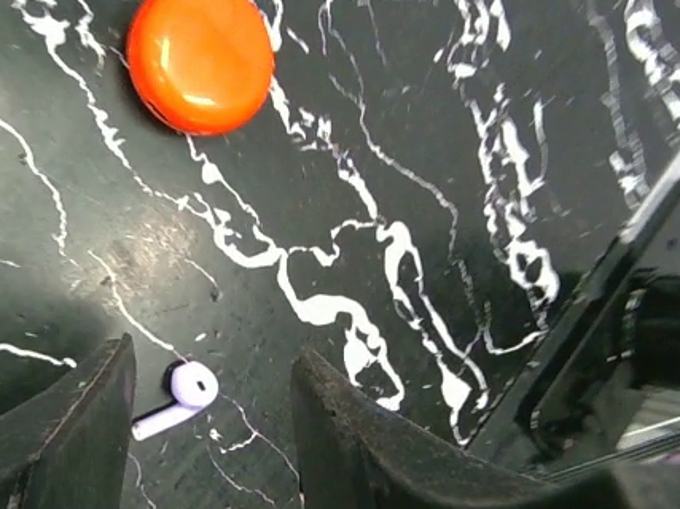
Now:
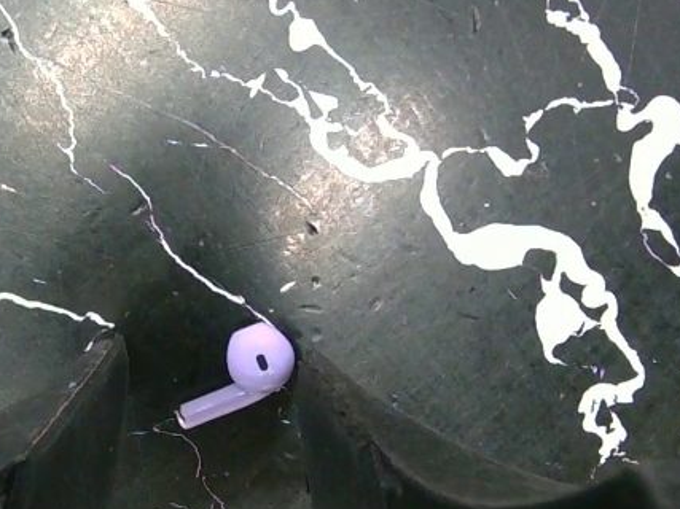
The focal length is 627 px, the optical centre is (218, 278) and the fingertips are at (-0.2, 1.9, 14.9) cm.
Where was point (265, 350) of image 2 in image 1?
[202, 378]
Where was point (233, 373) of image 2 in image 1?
[178, 395]
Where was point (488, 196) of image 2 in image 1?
[314, 278]
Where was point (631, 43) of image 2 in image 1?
[380, 191]
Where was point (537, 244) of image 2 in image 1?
[342, 308]
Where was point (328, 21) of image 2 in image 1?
[225, 166]
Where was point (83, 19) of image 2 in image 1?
[76, 152]
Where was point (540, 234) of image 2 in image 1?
[343, 302]
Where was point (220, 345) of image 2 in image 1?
[157, 380]
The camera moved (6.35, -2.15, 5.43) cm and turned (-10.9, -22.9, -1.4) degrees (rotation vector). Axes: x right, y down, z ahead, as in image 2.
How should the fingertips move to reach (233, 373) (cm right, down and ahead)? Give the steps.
Same point in image 1: (178, 395)
Lens distortion: small
Without the rotation = (178, 395) rotated by (10.9, 22.9, 1.4) degrees = (435, 278)
Parallax in x = 435 - 233 = 202 px
Pixels from centre = 435 - 218 = 217 px
Depth = (focal length * move right - pixels from centre * move ahead) / parallax = (627 * 6.35 - 217 * 5.43) / 202 = (3981.45 - 1178.31) / 202 = 2803.14 / 202 = 13.9 cm
Right of the camera = (x - centre x) * depth / focal length = (233 - 218) * 13.9 / 627 = 0.3 cm
Down from the camera = (y - centre y) * depth / focal length = (373 - 278) * 13.9 / 627 = 2.1 cm
Offset = (right, down, depth) - fingertips = (0.3, 2.1, 13.9) - (-0.2, 1.9, 14.9) = (0.5, 0.2, -1.0) cm
Would the fingertips close on that exact spot? yes
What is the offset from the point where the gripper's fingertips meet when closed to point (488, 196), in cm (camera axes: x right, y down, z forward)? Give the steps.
Same point in image 1: (314, 278)
Lens distortion: small
Without the rotation = (314, 278) rotated by (10.9, 22.9, 1.4) degrees = (611, 152)
Parallax in x = 611 - 488 = 123 px
Pixels from centre = 611 - 218 = 393 px
Depth = (focal length * move right - pixels from centre * move ahead) / parallax = (627 * 6.35 - 393 * 5.43) / 123 = (3981.45 - 2133.99) / 123 = 1847.46 / 123 = 15.0 cm
Right of the camera = (x - centre x) * depth / focal length = (488 - 218) * 15.0 / 627 = 6.5 cm
Down from the camera = (y - centre y) * depth / focal length = (196 - 278) * 15.0 / 627 = -2.0 cm
Offset = (right, down, depth) - fingertips = (6.5, -2.0, 15.0) - (-0.2, 1.9, 14.9) = (6.7, -3.9, 0.1) cm
Would the fingertips close on that exact spot? no
